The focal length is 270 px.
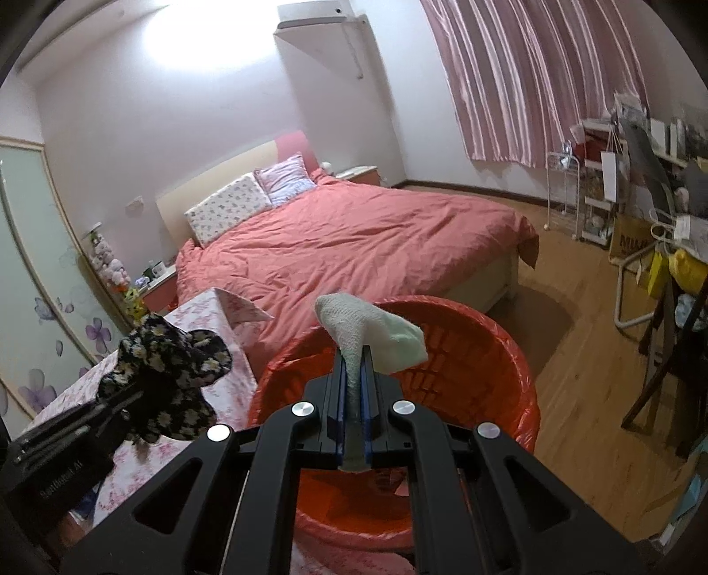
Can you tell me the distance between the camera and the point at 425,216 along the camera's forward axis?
3.568 ft

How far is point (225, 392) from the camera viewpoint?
0.270 metres

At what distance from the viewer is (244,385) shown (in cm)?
30.8

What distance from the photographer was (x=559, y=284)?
1.136m

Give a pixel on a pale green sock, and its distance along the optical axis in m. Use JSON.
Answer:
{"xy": [371, 329], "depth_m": 0.121}

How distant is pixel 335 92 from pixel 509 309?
8.358 ft

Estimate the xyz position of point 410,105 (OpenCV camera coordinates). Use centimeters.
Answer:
(59.2, -190.6, 234.8)

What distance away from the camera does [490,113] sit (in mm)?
1686

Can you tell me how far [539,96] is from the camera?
1219mm

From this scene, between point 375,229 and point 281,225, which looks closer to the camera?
point 375,229

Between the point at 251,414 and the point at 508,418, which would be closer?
the point at 508,418

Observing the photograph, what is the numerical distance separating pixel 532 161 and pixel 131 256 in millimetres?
3394

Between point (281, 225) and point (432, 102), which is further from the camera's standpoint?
point (432, 102)

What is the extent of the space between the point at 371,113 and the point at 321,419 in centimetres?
315.0

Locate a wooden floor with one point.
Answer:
(589,354)

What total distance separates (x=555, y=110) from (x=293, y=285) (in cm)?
200.3

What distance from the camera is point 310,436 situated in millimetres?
71

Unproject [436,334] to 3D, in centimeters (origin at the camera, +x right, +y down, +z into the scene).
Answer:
(10.1, 5.6, 32.3)

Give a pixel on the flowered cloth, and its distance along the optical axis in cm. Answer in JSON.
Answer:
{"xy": [172, 367], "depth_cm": 11.6}

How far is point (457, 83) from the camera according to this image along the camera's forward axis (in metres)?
1.745
